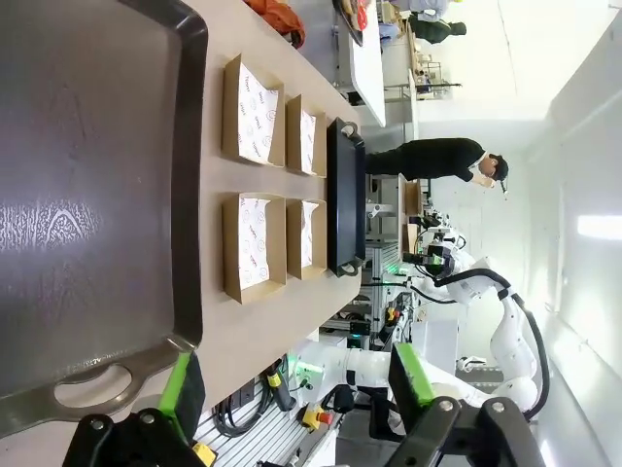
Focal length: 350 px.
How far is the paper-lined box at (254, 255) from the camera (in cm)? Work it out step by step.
Actual span ≈ 15.5 cm
Edges: (253, 192), (256, 299)
Span in pixels = sqrt((256 - 253)^2 + (299 - 192)^2) = 107 px
Distance from the camera = focal length * actual span / span in pixels = 350 * 15.5 / 107 = 50.7 cm
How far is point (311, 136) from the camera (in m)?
0.719
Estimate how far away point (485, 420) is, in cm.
8.6
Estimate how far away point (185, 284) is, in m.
0.369
